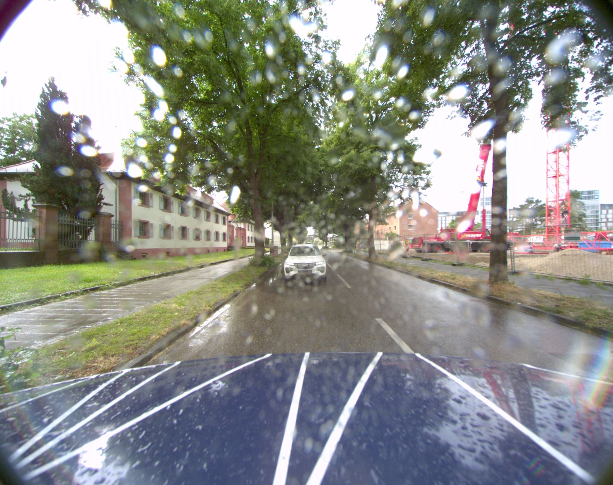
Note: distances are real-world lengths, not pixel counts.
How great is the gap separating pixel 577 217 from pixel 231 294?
109m

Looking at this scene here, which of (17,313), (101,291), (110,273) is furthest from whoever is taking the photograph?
(110,273)

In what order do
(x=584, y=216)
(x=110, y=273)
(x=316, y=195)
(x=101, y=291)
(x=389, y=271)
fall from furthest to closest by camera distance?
(x=584, y=216) > (x=316, y=195) > (x=389, y=271) > (x=110, y=273) > (x=101, y=291)

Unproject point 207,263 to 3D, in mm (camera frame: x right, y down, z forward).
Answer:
(-6607, 1223, 14155)

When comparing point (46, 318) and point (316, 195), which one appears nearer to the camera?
point (46, 318)

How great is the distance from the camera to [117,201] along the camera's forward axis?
17872 mm

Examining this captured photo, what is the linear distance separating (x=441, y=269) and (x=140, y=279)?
1460 cm

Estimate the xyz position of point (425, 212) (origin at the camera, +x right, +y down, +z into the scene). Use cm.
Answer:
(2863, -796, 5234)

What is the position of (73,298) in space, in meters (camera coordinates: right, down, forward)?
(-6.27, 1.44, 5.76)

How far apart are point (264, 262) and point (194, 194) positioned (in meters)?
23.1

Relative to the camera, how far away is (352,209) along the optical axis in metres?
27.7

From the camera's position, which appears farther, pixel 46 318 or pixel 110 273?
pixel 110 273

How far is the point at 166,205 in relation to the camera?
23443 millimetres

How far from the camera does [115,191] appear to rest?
58.6 ft

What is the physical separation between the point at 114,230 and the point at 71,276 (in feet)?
38.4

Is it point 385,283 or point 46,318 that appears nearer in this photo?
point 46,318

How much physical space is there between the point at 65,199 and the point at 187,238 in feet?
42.3

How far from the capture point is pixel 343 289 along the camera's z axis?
761cm

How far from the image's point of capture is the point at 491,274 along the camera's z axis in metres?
6.25

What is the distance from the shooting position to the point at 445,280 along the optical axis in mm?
8373

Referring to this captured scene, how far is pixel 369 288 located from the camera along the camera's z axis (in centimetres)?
790

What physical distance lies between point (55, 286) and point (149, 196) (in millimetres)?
16486

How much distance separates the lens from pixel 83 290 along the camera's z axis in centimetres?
639
